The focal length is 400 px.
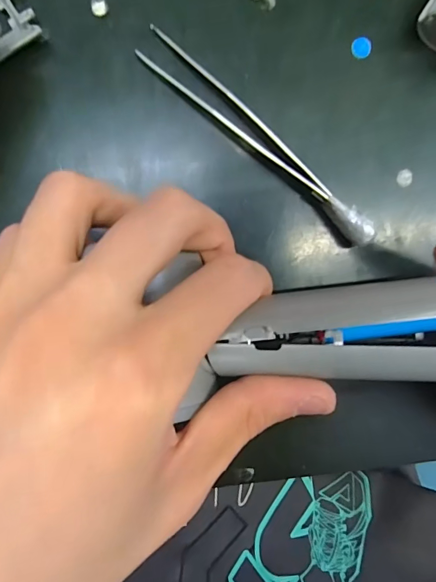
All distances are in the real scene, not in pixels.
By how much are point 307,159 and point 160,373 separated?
0.412 feet

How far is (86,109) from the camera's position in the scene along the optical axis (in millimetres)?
173

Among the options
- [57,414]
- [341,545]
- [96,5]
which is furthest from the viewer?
[341,545]

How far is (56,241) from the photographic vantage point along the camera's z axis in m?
0.11

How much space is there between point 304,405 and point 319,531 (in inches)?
8.35

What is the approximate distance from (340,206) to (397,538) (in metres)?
0.25

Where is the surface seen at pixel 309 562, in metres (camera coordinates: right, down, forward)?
(0.061, 0.183, 0.267)

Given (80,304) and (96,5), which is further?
(96,5)

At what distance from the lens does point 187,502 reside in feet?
0.37

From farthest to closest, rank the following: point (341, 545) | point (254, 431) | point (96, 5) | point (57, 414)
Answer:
point (341, 545) > point (96, 5) > point (254, 431) > point (57, 414)

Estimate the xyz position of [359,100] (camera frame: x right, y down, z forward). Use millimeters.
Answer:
(62, -84, 174)

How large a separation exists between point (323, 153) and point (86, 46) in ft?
0.36

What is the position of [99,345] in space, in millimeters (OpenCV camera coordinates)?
(-28, 13, 92)

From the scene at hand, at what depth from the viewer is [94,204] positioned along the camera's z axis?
119 mm

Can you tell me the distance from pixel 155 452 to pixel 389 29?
0.630 feet

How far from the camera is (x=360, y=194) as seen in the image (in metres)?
0.18

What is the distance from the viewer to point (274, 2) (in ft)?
0.55

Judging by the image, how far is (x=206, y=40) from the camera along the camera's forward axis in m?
0.17

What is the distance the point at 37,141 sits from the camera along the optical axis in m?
0.17

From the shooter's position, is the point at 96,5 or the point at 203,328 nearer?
the point at 203,328

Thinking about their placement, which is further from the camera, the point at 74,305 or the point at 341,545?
the point at 341,545

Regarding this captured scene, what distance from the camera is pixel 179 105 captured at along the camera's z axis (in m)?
0.17

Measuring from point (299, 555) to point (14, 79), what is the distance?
0.32 metres
